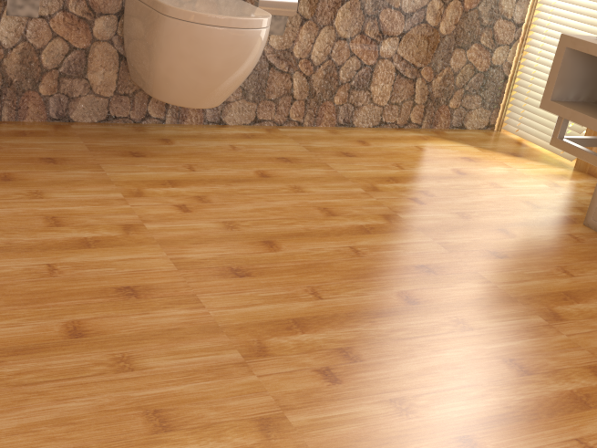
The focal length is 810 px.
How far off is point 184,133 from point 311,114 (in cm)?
58

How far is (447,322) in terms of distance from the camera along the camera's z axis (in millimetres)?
1954

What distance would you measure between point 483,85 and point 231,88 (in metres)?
1.47

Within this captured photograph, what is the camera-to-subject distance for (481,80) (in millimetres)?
3609

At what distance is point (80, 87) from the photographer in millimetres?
2754

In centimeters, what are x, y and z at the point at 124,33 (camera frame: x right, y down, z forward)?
(-60, -66, 273)

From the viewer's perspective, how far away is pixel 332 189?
8.75 ft

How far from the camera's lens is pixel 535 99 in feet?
11.9

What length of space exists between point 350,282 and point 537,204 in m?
1.12

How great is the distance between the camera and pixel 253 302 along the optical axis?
6.11 ft

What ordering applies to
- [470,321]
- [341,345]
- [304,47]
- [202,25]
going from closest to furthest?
1. [341,345]
2. [470,321]
3. [202,25]
4. [304,47]

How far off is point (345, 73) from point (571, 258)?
3.99 feet

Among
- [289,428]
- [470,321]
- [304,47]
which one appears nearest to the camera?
[289,428]

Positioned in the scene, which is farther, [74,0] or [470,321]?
[74,0]

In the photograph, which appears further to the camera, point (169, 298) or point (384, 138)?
point (384, 138)

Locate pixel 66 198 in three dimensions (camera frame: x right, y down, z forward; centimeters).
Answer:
(-64, -7, 221)

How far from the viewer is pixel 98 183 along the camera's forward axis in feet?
7.70

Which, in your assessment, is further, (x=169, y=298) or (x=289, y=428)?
(x=169, y=298)

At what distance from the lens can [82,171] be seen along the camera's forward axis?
94.9 inches

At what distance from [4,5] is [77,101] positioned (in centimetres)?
41

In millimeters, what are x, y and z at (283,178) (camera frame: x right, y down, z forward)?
(-52, -151, 2679)

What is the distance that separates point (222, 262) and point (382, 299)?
0.40 m

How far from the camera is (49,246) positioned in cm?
192
